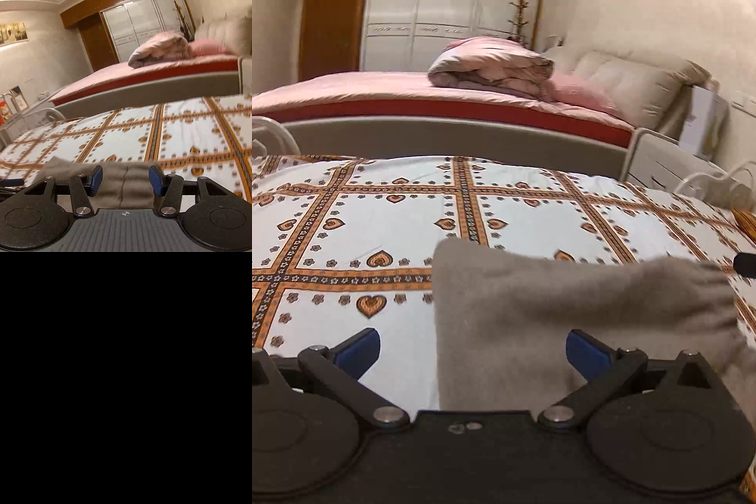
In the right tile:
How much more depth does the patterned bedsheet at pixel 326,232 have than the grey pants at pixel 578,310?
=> 8.1 cm
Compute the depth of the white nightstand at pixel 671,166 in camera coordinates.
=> 95.2 cm
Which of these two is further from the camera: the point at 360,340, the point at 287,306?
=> the point at 287,306
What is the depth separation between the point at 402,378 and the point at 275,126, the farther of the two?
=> 23.0 cm
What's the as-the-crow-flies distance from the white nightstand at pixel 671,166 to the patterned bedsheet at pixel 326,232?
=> 113.0 cm
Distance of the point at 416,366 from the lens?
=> 18.2 cm
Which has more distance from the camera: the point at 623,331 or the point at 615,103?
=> the point at 615,103
